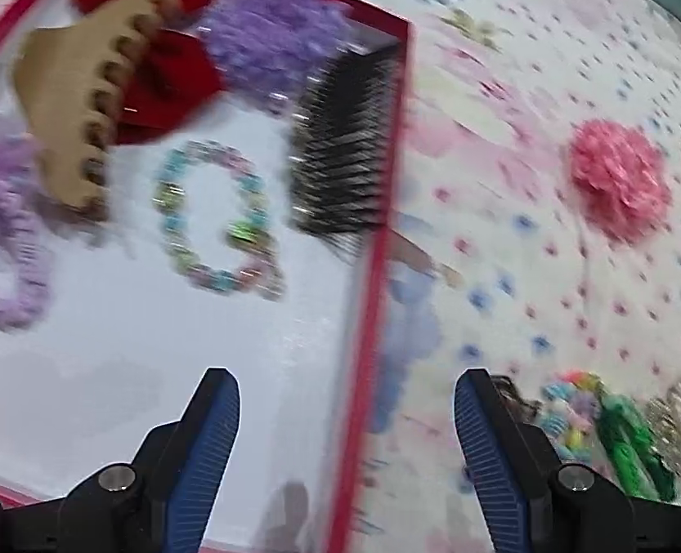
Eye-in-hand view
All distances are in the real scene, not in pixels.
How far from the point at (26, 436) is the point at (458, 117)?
28.3 cm
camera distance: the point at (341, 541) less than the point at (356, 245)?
yes
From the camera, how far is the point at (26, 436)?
15.6 cm
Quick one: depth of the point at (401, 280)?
24.1 cm
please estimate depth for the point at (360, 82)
24.4 cm
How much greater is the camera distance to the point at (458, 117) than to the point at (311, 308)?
7.7 cm
